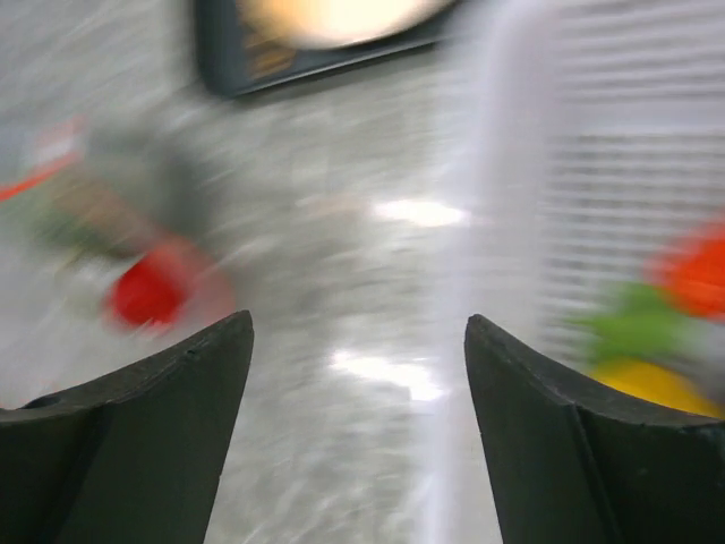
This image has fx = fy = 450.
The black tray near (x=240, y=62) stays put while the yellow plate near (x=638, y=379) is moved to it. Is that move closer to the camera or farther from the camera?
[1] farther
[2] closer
[1] farther
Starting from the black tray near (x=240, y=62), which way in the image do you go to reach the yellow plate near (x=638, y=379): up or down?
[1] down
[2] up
[1] down
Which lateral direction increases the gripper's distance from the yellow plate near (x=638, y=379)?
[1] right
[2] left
[2] left
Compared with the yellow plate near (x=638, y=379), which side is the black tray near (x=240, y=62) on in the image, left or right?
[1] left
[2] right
[1] left
